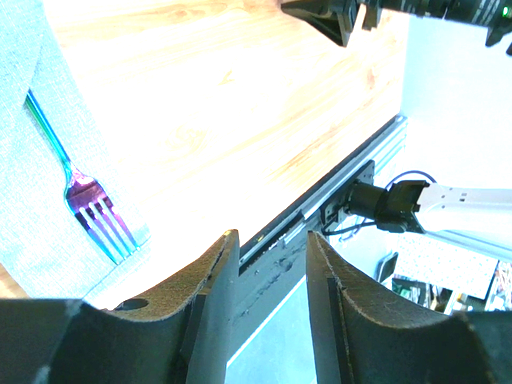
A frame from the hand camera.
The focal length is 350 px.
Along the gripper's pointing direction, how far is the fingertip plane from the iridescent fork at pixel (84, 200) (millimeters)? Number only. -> 69
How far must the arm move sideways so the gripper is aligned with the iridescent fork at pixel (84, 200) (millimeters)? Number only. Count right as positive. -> -132
